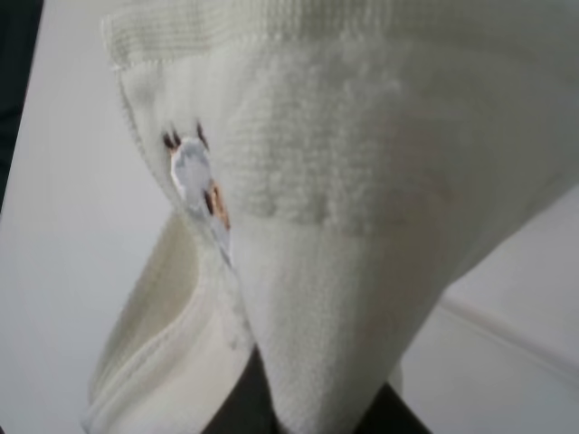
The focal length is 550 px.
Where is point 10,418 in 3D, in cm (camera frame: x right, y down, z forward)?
(-32.8, 23.4, 64.9)

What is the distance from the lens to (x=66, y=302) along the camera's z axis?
57.0 centimetres

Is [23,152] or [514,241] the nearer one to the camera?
[514,241]

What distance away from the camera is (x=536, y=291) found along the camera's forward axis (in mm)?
276

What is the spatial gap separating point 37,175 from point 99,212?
5.25 inches

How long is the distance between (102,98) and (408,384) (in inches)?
15.20

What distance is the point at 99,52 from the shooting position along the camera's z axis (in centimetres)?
53.4

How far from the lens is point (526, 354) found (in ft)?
0.923

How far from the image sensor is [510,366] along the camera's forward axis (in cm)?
28.7

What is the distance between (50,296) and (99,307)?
99mm

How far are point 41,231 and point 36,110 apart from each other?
13.4cm

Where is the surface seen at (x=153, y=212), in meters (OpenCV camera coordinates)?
(-0.119, -0.006, 0.474)

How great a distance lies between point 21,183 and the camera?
0.638 m

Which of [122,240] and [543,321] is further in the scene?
[122,240]

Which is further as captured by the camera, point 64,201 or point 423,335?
point 64,201

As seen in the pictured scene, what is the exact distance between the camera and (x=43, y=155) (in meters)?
0.604

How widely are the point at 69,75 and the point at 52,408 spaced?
0.348 metres

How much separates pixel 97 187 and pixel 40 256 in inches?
5.31

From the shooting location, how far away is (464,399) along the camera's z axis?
11.93 inches

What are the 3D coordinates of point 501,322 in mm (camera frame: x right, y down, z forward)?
(109, 54, 289)

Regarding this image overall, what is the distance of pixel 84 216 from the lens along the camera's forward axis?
1.800ft
